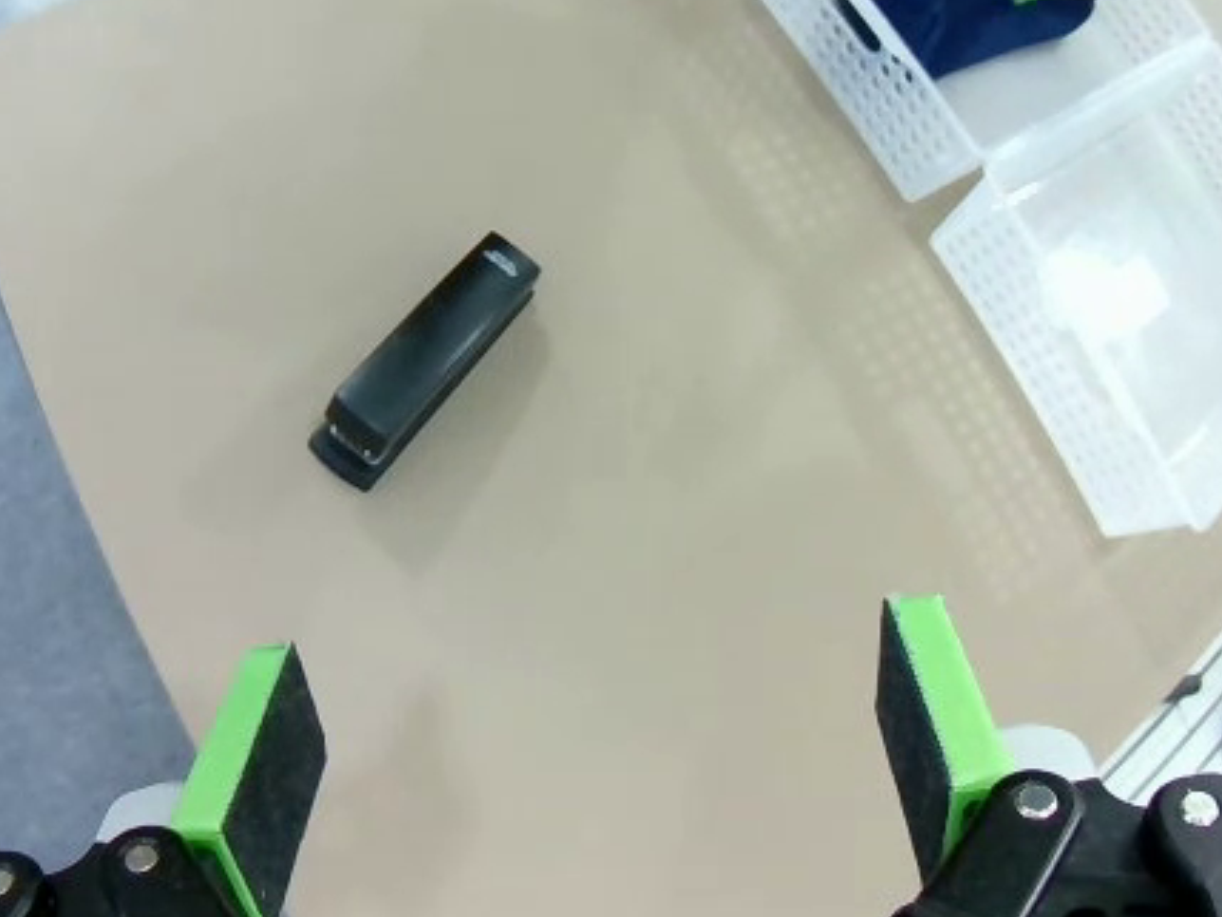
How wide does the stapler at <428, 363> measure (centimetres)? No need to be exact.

3 centimetres, roughly.

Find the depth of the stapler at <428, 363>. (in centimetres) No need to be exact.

Close to 39 centimetres.

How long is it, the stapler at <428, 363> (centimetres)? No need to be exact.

It measures roughly 12 centimetres.

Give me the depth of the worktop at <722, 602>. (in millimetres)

I'd estimate 439 millimetres.

